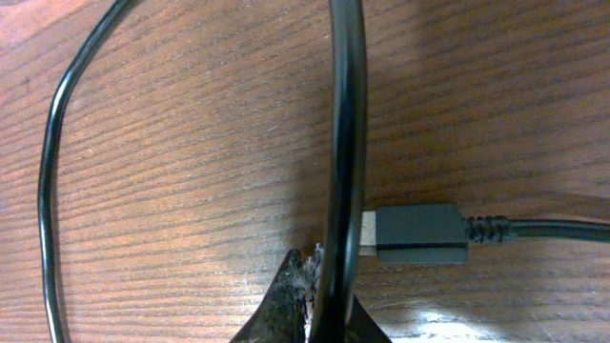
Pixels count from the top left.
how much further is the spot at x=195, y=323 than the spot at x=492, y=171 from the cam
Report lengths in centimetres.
~3.7 cm
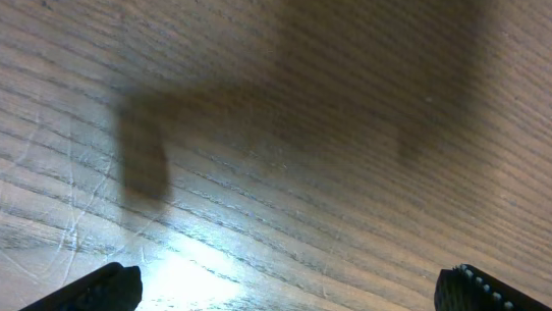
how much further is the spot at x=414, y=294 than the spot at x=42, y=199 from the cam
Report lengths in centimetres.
~3.1 cm
